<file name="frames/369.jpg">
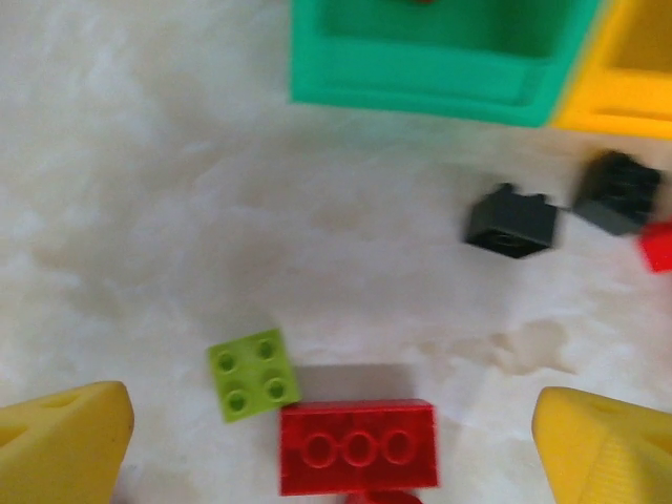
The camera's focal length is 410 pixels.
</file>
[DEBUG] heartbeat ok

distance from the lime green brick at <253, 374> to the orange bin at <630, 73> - 20 cm
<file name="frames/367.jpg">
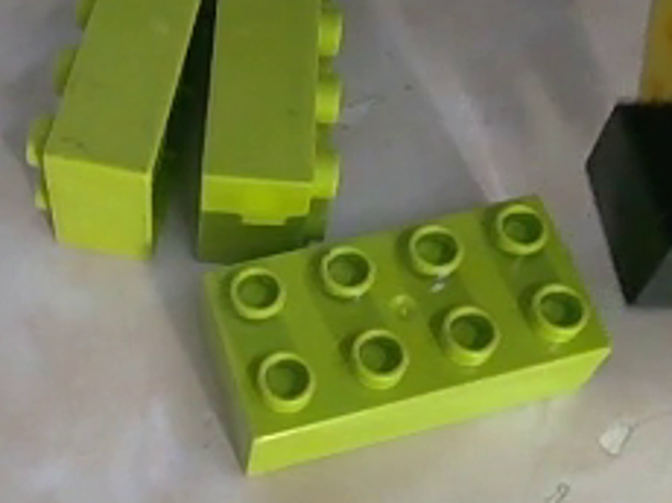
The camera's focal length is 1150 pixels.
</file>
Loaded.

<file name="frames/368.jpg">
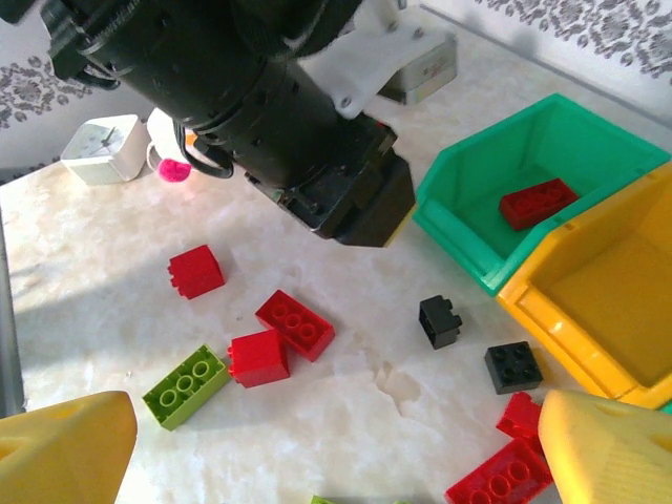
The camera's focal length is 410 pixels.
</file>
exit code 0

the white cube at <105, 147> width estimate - 10 cm
